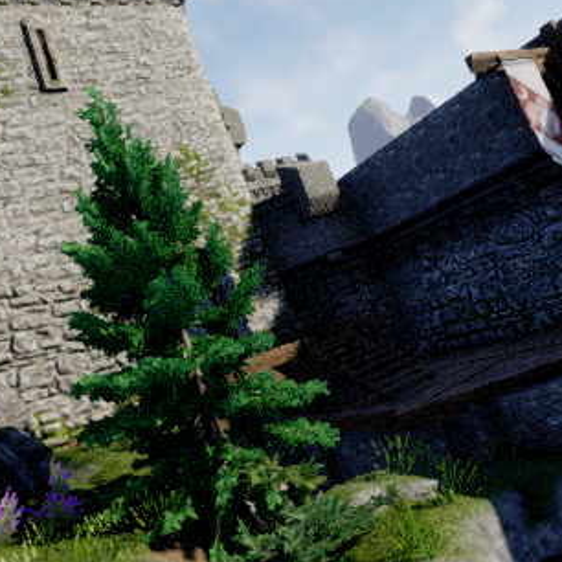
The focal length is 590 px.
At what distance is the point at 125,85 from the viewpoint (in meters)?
19.4

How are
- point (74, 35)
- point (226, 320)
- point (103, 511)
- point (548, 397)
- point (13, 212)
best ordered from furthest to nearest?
point (74, 35) > point (13, 212) > point (548, 397) > point (226, 320) > point (103, 511)

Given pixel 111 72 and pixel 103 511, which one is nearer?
pixel 103 511

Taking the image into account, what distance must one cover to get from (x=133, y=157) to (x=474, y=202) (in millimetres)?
10592

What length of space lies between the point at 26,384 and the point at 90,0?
42.1 ft

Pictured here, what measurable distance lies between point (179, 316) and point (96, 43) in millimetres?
13933

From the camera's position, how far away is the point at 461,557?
7498mm

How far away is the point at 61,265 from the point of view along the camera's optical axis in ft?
56.3

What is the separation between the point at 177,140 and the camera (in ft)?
65.1

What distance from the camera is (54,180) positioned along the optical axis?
17.6 meters

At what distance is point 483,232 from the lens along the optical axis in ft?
56.6

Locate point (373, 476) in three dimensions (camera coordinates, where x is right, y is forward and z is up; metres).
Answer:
(1.57, 10.15, -3.19)

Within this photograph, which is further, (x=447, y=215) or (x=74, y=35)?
(x=74, y=35)

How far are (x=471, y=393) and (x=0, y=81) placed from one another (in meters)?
15.9

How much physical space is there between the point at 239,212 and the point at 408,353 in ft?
25.7

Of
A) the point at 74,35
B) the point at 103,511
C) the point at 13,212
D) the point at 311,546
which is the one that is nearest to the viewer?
the point at 311,546

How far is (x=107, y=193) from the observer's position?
10.3 meters

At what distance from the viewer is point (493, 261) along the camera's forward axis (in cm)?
1728

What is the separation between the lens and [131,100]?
63.6 ft

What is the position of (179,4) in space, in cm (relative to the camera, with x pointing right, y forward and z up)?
(-380, 2115, 1043)

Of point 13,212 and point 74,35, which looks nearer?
point 13,212

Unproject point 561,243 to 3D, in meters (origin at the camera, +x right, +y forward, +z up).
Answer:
(7.42, 15.30, 1.08)

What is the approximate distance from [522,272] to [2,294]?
1433cm
